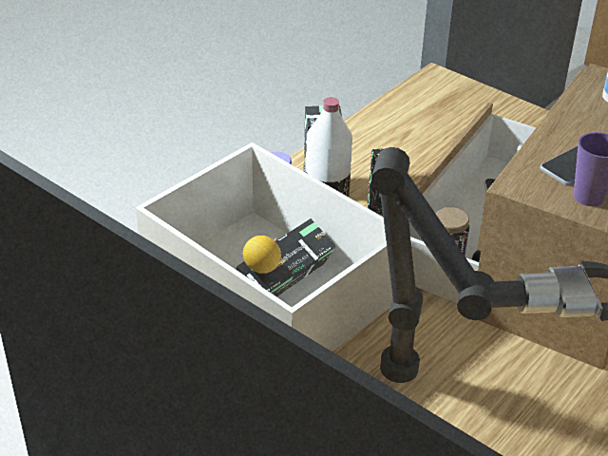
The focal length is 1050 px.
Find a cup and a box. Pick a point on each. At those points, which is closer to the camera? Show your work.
Cup: pixel (592, 169), depth ≈ 171.2 cm
Box: pixel (294, 258), depth ≈ 197.9 cm
Comparison: 171.2 < 197.9
Closer to the camera: cup
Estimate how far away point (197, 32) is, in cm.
415.6
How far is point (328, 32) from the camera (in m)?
4.176
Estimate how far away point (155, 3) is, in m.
4.343
